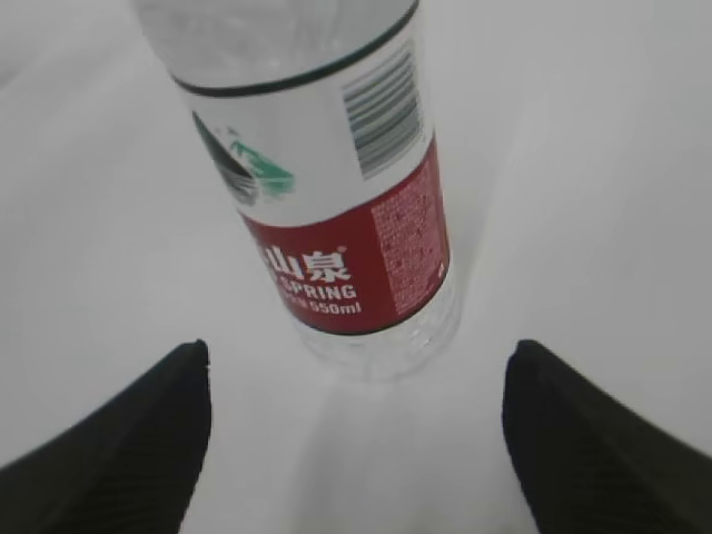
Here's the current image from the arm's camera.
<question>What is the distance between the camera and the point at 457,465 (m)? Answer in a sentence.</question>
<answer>The camera is separated from the point at 457,465 by 0.173m.</answer>
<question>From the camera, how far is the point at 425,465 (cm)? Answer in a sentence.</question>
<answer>In this image, the depth of the point at 425,465 is roughly 17.5cm.</answer>
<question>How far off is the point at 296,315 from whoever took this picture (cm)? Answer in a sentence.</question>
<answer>The point at 296,315 appears at a camera distance of 17.9cm.</answer>
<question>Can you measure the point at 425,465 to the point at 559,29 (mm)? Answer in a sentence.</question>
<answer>The direct distance between the point at 425,465 and the point at 559,29 works out to 271mm.</answer>
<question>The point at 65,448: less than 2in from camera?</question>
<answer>No</answer>
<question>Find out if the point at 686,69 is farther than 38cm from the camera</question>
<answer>No</answer>
